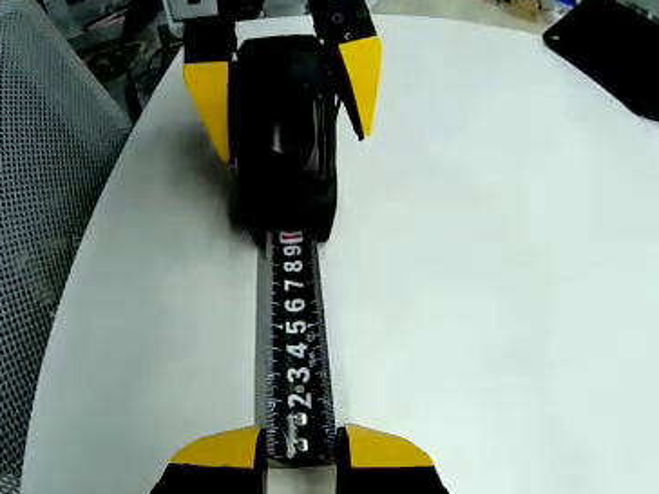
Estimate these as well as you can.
the black tape measure grasp width (centimeters): 2
distance camera to the black tape measure (centimeters): 12
